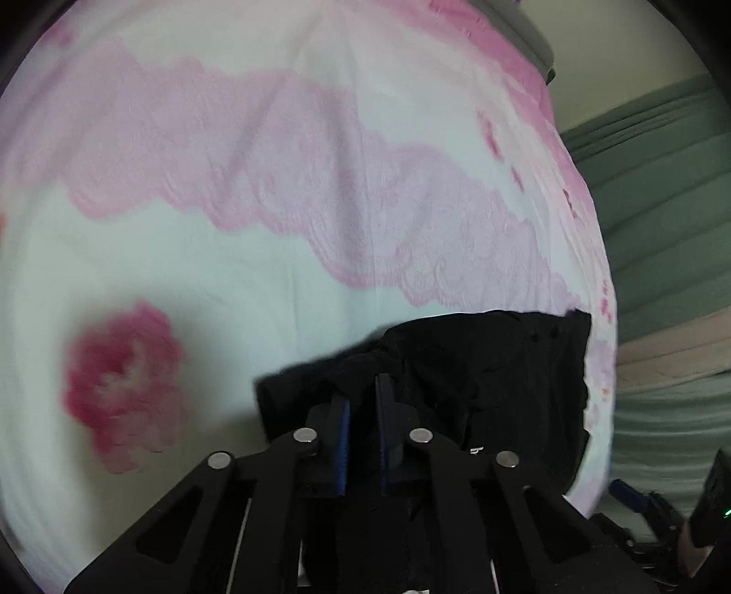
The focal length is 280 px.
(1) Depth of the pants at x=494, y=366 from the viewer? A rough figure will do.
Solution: About 19 centimetres.
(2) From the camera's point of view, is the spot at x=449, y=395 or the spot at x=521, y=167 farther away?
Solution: The spot at x=521, y=167.
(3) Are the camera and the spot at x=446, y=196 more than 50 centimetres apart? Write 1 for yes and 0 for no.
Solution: 0
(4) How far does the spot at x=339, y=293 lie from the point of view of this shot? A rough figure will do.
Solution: About 14 centimetres.
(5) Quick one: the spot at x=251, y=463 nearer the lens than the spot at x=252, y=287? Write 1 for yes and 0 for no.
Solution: 1
